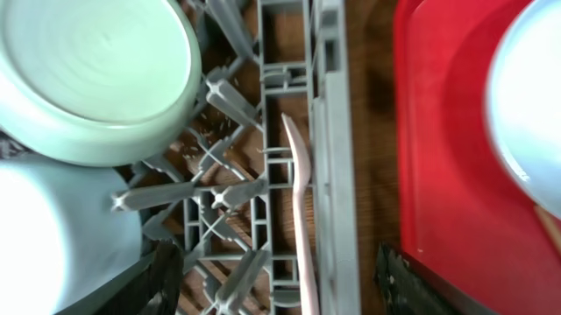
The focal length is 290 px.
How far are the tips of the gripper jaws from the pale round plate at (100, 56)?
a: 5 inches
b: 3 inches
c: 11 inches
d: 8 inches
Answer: a
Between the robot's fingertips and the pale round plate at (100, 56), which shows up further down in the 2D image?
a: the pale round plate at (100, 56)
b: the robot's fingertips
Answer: b
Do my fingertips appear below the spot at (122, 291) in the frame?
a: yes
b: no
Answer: b
